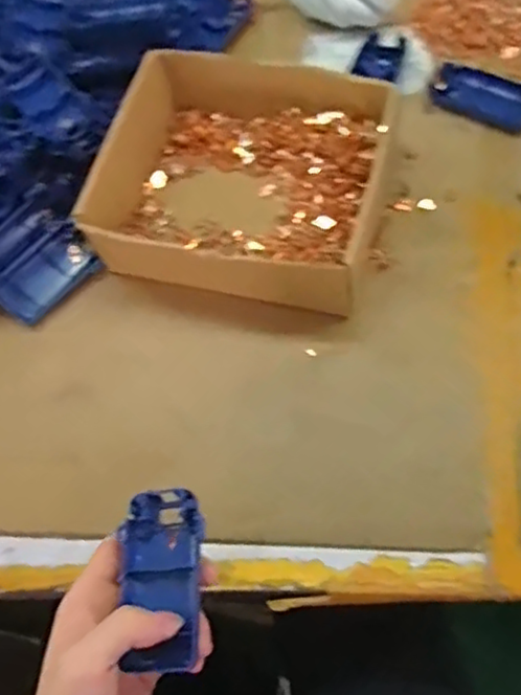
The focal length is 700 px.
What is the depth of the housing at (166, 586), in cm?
37.8
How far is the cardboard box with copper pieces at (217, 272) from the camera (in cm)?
57.4
